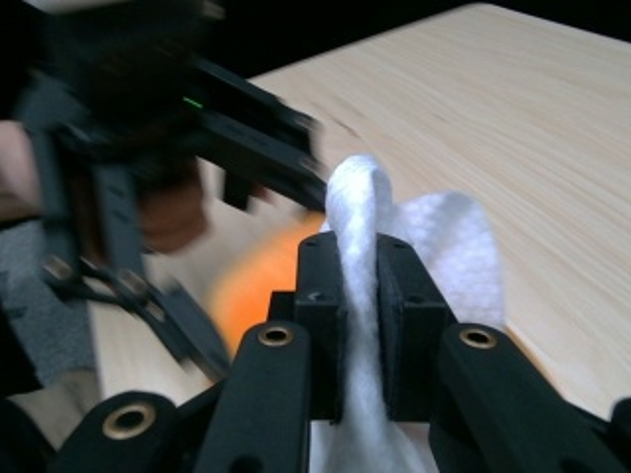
Q1. how much further is the spot at pixel (626, 280) than the spot at pixel (174, 162) from the cam
Report lengths in cm. A rough figure will do. Don't use digits.
A1. nine centimetres

Q2. Which one is farther, camera-wise: the spot at pixel (383, 412) or the spot at pixel (292, 91)?
A2. the spot at pixel (292, 91)

Q3. Could you figure out which of the spot at pixel (168, 168) and the spot at pixel (531, 257) is farther away?
A3. the spot at pixel (531, 257)

Q4. Is the spot at pixel (399, 200) nearer than 40 centimetres to the camera or not? (yes/no)
A4. yes

